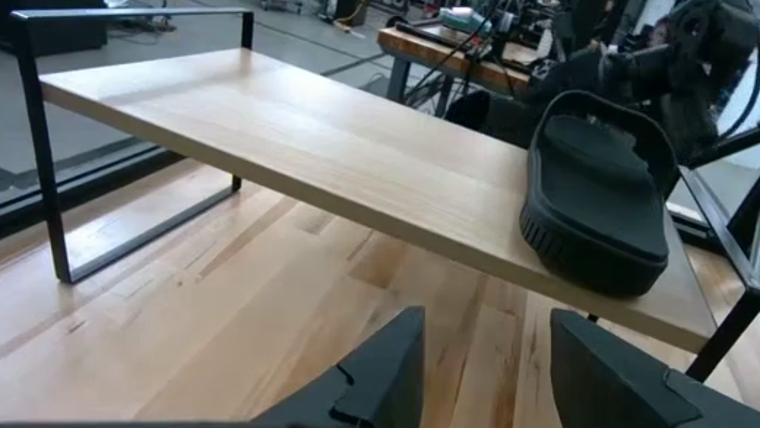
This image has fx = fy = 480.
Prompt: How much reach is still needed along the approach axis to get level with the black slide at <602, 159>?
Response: 0.225m

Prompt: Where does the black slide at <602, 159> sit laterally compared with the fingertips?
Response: right: 0.091m

